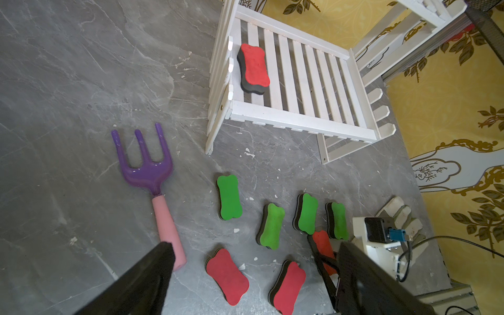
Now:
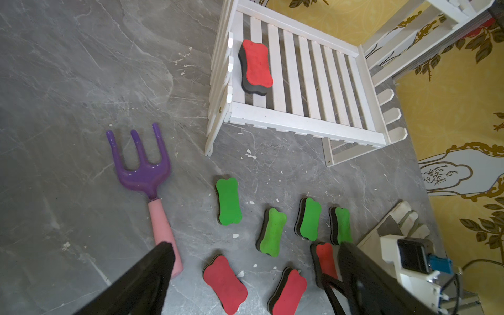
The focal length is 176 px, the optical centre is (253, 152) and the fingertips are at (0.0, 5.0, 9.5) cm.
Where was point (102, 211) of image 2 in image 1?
[108, 208]
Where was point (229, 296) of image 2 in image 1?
[231, 288]
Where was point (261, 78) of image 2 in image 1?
[258, 78]
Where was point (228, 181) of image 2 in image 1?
[228, 178]
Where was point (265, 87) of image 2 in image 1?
[262, 86]
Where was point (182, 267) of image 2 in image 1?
[185, 260]
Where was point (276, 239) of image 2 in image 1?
[275, 232]
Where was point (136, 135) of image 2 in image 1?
[140, 134]
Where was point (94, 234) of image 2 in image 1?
[100, 229]
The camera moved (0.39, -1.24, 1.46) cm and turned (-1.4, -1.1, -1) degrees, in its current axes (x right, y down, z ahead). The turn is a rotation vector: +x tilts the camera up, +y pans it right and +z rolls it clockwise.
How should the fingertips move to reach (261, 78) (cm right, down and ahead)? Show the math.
Match in image 1: (258, 78)
Lens distortion: small
Without the rotation = (258, 78) rotated by (1.4, 1.1, 1) degrees = (263, 73)
Parallax in y = 73 - 78 = -5 px, too small to triangulate
Estimated depth ≈ 22.8 cm
Right of the camera ≈ 1.0 cm
Down from the camera ≈ -9.0 cm
From the fingertips = (right, down, depth) - fingertips = (1.0, -9.0, 22.8) - (0.0, 5.0, 9.5) = (1.0, -14.0, 13.3) cm
Between the fingers? no
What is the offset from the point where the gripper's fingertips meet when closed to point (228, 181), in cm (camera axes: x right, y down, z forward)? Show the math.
Match in image 1: (228, 178)
Lens distortion: small
Without the rotation = (228, 178) rotated by (1.4, 1.1, 1) degrees = (231, 173)
Parallax in y = 173 - 181 = -8 px, too small to triangulate
Estimated depth ≈ 30.7 cm
Right of the camera ≈ -4.3 cm
Down from the camera ≈ 4.7 cm
From the fingertips = (right, down, depth) - fingertips = (-4.3, 4.7, 30.7) - (0.0, 5.0, 9.5) = (-4.3, -0.3, 21.2) cm
Between the fingers? no
